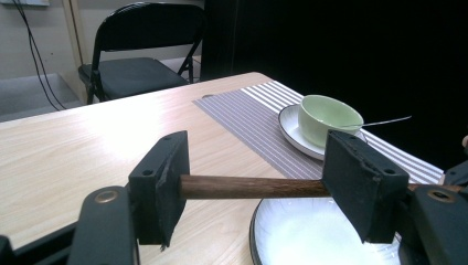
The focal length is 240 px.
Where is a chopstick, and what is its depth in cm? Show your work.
Location: (248, 186)
Edge pixels: (180, 186), (323, 186)
Size in the image = 323 − 180 = 143 px
Real size ≈ 5.8 cm
Distance from the camera = focal length × real size / size in the image = 240 × 5.8 / 143 = 9.7 cm
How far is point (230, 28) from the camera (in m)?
1.522
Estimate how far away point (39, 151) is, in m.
0.341
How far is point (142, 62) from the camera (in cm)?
120.3
